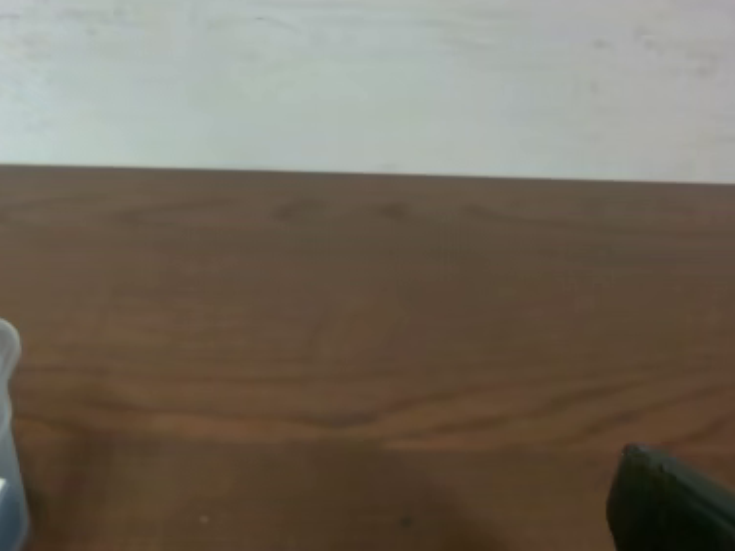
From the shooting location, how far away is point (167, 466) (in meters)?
0.301

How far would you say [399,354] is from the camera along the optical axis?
1.284 ft

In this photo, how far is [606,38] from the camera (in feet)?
1.895

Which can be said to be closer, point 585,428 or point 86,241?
point 585,428

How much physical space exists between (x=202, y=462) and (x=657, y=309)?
0.328 metres

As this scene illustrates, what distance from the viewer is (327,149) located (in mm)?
604

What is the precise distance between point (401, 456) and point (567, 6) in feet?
1.405

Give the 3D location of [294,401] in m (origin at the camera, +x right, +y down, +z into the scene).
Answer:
(-0.041, 0.069, 0.348)

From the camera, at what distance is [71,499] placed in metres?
0.278

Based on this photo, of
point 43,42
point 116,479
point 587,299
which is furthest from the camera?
point 43,42

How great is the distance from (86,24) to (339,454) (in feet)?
1.411

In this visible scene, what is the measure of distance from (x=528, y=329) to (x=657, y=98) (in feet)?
1.041

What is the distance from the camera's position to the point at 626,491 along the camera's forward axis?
94 millimetres

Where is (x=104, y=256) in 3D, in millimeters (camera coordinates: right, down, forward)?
(-196, -14, 454)

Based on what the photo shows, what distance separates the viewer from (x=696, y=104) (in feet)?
2.039

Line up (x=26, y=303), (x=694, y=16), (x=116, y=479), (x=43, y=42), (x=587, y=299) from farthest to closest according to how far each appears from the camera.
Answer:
(x=694, y=16)
(x=43, y=42)
(x=587, y=299)
(x=26, y=303)
(x=116, y=479)

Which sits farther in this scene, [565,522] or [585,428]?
[585,428]

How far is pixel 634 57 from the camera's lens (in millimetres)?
590

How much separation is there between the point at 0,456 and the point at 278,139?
0.418 m

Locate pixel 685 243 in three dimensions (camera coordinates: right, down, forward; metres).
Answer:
(0.259, -0.027, 0.552)

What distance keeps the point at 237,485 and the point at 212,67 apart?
15.31 inches

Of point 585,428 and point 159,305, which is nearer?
point 585,428

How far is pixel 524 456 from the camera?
1.090 feet
